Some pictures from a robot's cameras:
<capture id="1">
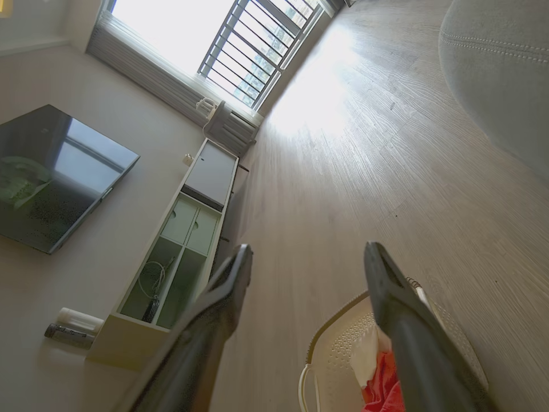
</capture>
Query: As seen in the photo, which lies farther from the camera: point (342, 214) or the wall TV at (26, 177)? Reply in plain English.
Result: The farther one is the wall TV at (26, 177).
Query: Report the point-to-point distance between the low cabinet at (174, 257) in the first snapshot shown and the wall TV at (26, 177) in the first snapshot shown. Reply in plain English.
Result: Around 1.06 metres.
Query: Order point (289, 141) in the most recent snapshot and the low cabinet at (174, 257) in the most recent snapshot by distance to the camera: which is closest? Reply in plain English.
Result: the low cabinet at (174, 257) in the most recent snapshot
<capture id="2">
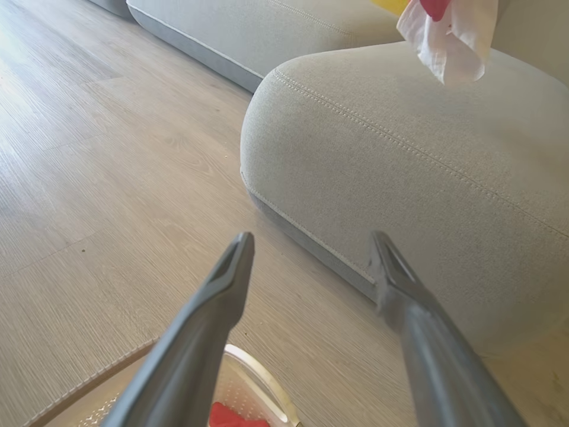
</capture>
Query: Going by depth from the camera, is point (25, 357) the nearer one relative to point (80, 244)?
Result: Yes.
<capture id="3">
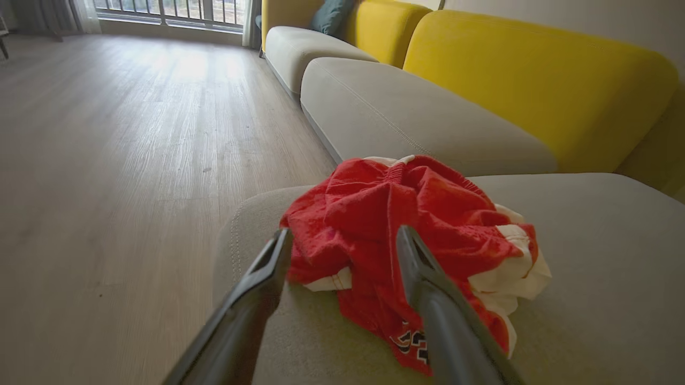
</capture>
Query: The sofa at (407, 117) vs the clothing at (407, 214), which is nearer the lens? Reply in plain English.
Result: The clothing is nearer the lens.
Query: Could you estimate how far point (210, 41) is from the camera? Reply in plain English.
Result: Point (210, 41) sits about 2.89 metres away.
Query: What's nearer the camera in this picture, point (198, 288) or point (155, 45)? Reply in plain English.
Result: It looks like point (198, 288) is nearer.
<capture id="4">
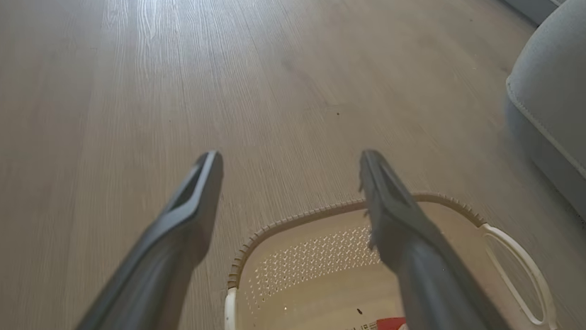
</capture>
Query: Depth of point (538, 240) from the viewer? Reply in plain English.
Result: 0.56 metres from the camera.
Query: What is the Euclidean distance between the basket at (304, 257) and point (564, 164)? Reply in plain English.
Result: Roughly 0.44 metres.
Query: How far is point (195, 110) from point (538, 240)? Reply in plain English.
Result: Close to 0.65 metres.
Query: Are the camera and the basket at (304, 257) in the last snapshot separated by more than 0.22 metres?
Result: Yes.
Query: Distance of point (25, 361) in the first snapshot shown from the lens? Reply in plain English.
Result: Approximately 1.25 metres.
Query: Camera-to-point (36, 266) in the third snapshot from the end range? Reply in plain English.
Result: It's roughly 0.53 metres from the lens.
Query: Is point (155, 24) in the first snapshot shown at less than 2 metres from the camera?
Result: No.
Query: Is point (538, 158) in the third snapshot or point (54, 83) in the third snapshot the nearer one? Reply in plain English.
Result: Point (538, 158) in the third snapshot is closer.
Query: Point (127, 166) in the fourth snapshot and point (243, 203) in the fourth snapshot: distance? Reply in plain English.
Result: 0.22 metres
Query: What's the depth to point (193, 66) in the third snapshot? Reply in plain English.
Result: 2.04 metres from the camera.
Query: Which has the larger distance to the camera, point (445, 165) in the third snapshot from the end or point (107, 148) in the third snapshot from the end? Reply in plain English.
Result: Point (107, 148) in the third snapshot from the end is further away.
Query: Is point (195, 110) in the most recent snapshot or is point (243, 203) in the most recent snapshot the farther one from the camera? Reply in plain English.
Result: It's point (195, 110) in the most recent snapshot.
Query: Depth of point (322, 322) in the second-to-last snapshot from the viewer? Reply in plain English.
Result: Maybe 0.22 metres.
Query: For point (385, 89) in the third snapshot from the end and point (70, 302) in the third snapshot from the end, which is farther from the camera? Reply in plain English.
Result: I'd go with point (70, 302) in the third snapshot from the end.
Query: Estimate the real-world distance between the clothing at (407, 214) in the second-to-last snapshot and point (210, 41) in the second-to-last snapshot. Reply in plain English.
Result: I'd say 3.54 metres.
